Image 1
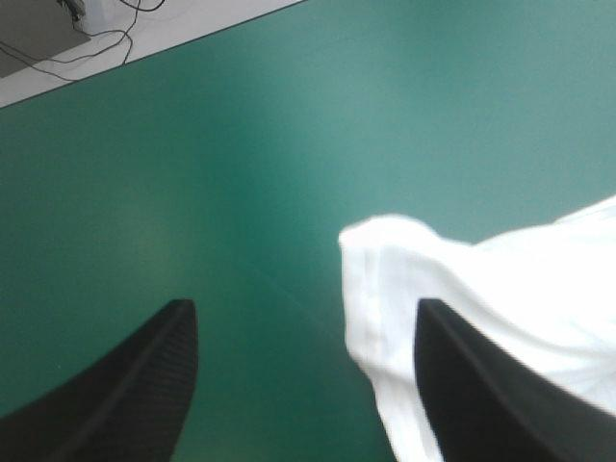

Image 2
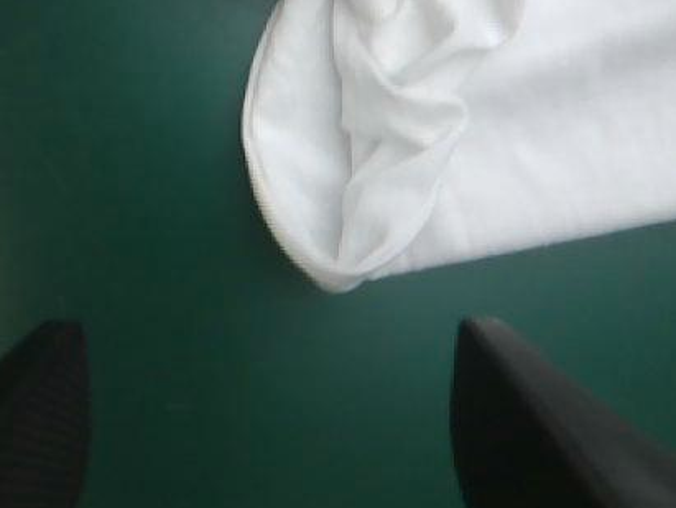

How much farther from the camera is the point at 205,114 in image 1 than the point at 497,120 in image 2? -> 9.9 cm.
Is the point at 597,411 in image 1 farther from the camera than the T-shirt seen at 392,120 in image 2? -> No.
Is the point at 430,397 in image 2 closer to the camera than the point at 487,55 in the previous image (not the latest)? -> Yes.
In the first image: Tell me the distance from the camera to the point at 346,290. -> 29.1 cm.
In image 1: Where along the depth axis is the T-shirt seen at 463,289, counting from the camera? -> 27.5 cm.
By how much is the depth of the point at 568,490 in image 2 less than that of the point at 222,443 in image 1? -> 18.9 cm.
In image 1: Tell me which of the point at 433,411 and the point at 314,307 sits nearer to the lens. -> The point at 433,411.
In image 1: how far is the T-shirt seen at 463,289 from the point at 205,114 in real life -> 22.2 cm.
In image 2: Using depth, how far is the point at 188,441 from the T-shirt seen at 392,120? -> 12.3 cm.
